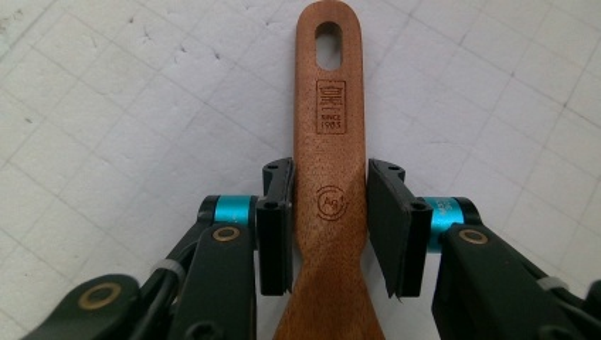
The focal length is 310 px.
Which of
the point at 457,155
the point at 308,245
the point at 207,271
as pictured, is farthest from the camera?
the point at 457,155

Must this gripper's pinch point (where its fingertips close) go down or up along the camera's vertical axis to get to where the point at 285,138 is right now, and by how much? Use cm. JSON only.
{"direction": "up", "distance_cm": 2.0}

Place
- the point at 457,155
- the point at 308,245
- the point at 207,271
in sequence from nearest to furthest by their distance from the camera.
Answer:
the point at 207,271 < the point at 308,245 < the point at 457,155

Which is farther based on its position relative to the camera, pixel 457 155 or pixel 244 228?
pixel 457 155

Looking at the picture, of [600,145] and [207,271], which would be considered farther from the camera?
[600,145]

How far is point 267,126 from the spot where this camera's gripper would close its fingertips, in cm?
3.3

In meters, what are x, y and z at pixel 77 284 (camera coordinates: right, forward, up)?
(-0.079, 0.107, -0.040)

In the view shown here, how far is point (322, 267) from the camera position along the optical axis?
8.6 cm

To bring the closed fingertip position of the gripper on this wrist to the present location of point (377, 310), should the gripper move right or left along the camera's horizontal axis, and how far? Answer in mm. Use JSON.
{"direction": "right", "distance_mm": 18}

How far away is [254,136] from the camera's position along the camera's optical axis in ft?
0.388

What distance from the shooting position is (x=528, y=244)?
4.46 inches

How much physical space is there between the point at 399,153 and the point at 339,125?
37 mm

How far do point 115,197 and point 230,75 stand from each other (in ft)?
0.207

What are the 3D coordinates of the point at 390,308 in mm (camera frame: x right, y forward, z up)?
(32, 108, -49)

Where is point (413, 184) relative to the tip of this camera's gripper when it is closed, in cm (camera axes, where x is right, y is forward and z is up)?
(3.3, 0.3, 0.2)

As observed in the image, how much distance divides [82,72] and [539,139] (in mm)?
183

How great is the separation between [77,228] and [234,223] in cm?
7.7

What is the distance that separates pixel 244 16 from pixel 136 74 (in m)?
0.050

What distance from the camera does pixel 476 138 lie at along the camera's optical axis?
0.120m

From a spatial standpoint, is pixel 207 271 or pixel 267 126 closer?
pixel 207 271

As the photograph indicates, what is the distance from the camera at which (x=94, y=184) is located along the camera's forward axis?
0.113 metres

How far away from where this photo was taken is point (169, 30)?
0.125m

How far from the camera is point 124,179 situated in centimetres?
11.4

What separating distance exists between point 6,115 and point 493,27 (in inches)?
7.84

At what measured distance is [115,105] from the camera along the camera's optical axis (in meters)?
0.119

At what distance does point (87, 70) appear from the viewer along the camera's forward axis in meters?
0.122

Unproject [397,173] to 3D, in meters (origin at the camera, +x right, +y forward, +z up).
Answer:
(0.028, 0.088, -0.001)
